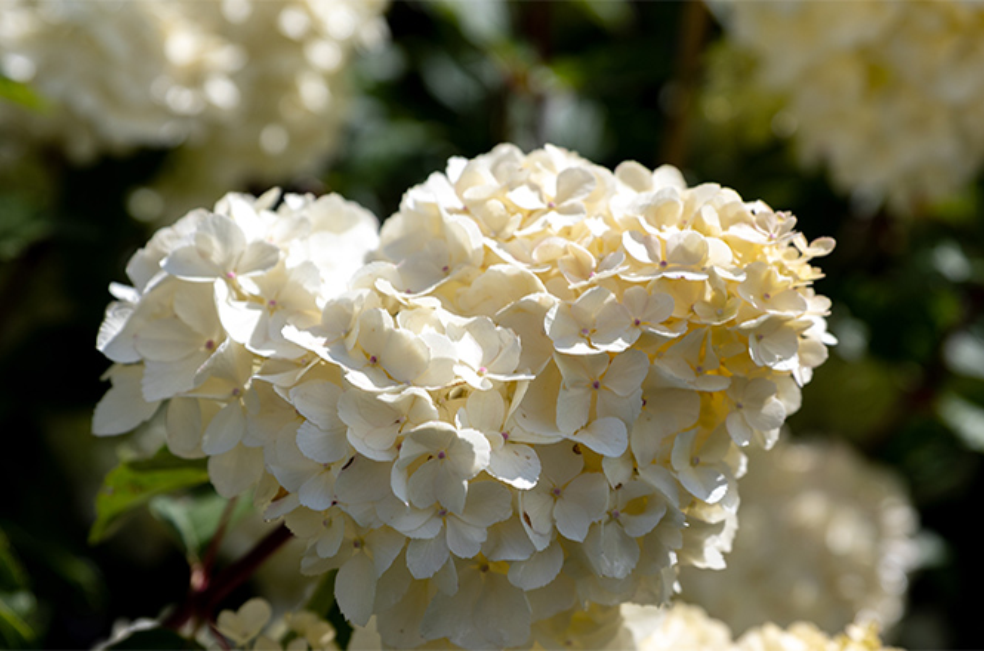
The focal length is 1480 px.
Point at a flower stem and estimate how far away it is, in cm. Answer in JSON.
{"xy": [224, 582], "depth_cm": 41.9}
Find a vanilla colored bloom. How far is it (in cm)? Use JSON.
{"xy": [480, 382], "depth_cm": 34.3}
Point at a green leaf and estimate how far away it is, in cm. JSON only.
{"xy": [142, 487], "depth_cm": 42.1}
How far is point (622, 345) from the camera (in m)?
0.344
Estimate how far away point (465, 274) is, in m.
0.367
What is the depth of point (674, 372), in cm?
35.0
